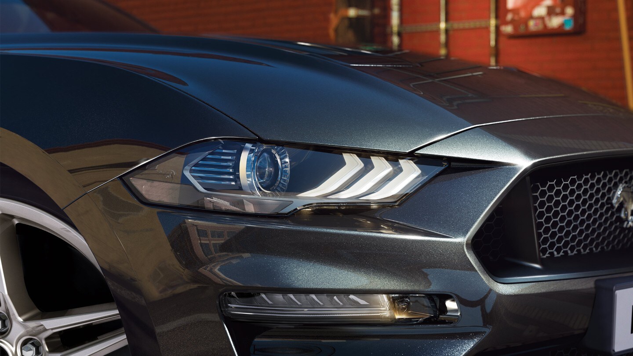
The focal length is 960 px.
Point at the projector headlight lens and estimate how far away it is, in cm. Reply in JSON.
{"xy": [278, 178], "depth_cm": 163.3}
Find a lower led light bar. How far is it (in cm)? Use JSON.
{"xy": [340, 309], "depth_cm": 160.4}
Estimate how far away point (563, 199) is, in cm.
178.4
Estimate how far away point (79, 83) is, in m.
1.76
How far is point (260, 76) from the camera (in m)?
1.78
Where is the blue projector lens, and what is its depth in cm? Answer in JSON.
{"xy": [267, 169], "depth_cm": 163.1}
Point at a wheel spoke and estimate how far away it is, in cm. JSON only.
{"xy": [76, 319], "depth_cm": 175.0}
